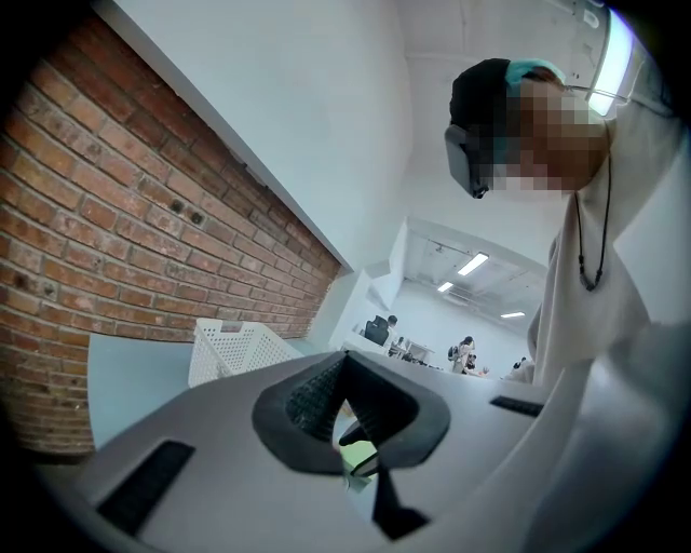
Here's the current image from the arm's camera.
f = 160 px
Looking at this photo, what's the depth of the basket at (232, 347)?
About 1.5 feet.
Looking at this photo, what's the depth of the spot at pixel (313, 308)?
About 4.3 feet.
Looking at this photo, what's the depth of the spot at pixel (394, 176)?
About 4.7 feet.
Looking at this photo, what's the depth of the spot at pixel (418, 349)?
About 15.6 feet.
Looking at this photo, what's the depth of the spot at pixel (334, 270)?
About 4.6 feet.
